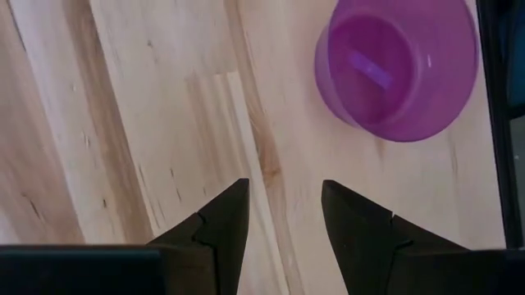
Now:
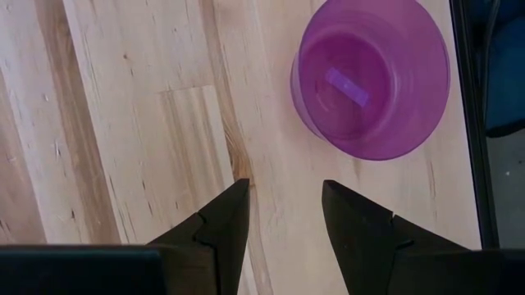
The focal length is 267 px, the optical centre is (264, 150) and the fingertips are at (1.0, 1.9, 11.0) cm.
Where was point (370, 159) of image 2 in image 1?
[394, 141]
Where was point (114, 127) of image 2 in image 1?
[141, 116]
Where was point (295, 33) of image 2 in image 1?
[319, 16]
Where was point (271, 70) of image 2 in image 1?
[295, 54]
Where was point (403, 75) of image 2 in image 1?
[426, 57]
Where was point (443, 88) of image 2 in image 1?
[470, 71]
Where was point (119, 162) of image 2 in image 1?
[147, 150]
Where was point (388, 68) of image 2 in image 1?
[412, 50]
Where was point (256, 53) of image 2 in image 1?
[279, 38]
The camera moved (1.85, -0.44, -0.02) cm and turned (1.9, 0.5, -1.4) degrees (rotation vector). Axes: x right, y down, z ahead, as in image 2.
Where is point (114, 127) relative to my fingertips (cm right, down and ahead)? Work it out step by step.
Same point in image 1: (141, 116)
Lens distortion: small
Corrected for the turn = (141, 116) rotated by (-1.9, -0.5, 1.4) degrees = (139, 122)
Disparity in x = 139 - 114 = 25 px
Pixels from centre = 139 - 264 = -125 px
Depth = (focal length · move right - pixels from centre · move ahead) / disparity = (267 · 1.85 - (-125) · (-0.02)) / 25 = (493.95 - 2.5) / 25 = 491.45 / 25 = 19.7 cm
Right of the camera = (x - centre x) · depth / focal length = (114 - 264) · 19.7 / 267 = -11.1 cm
Down from the camera = (y - centre y) · depth / focal length = (127 - 150) · 19.7 / 267 = -1.7 cm
Offset = (right, down, depth) - fingertips = (-11.1, -1.7, 19.7) - (1.0, 1.9, 11.0) = (-12.1, -3.6, 8.7) cm
Would closing now pinch that exact spot? no
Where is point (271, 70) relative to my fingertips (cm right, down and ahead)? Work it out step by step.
Same point in image 1: (295, 54)
Lens distortion: small
Corrected for the turn = (295, 54) rotated by (-1.9, -0.5, 1.4) degrees = (295, 65)
Disparity in x = 295 - 271 = 24 px
Pixels from centre = 295 - 264 = 31 px
Depth = (focal length · move right - pixels from centre · move ahead) / disparity = (267 · 1.85 - 31 · (-0.02)) / 24 = (493.95 - (-0.62)) / 24 = 494.57 / 24 = 20.6 cm
Right of the camera = (x - centre x) · depth / focal length = (271 - 264) · 20.6 / 267 = 0.5 cm
Down from the camera = (y - centre y) · depth / focal length = (70 - 150) · 20.6 / 267 = -6.2 cm
Offset = (right, down, depth) - fingertips = (0.5, -6.2, 20.6) - (1.0, 1.9, 11.0) = (-0.5, -8.1, 9.6) cm
Would closing now pinch that exact spot? no
